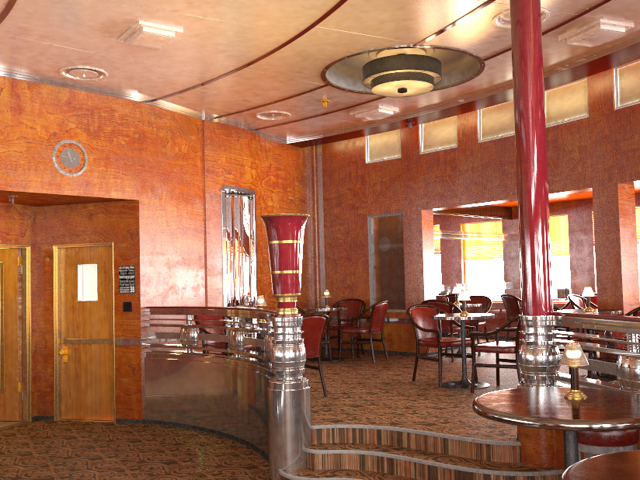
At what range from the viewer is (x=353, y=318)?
9086 millimetres

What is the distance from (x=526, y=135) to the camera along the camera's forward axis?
4653 mm

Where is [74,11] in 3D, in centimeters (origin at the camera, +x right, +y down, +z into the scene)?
(-186, -173, 526)

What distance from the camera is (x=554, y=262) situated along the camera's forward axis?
11.2 meters

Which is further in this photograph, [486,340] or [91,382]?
[486,340]

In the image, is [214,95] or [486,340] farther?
[486,340]

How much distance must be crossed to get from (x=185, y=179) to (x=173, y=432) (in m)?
2.98

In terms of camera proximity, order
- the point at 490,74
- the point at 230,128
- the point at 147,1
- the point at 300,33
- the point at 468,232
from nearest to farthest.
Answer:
the point at 147,1 → the point at 300,33 → the point at 490,74 → the point at 230,128 → the point at 468,232

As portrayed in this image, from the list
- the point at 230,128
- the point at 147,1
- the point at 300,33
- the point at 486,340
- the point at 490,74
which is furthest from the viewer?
the point at 486,340

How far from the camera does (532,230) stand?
4.61 meters

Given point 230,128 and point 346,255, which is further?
point 346,255

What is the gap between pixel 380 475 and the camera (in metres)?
4.85

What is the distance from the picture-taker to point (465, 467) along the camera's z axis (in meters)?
4.50

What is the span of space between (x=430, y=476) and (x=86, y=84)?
5173mm

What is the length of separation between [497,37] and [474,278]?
539 cm

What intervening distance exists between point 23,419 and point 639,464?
7329mm

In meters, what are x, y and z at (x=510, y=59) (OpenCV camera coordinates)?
(1.85, -1.75, 6.67)

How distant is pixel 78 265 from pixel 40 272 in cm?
46

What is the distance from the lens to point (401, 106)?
840 centimetres

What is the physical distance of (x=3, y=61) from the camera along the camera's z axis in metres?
6.40

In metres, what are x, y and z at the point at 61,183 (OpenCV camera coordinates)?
(-2.62, -0.57, 7.03)

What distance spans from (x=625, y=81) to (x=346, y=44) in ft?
10.5

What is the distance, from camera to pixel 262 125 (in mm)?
9286
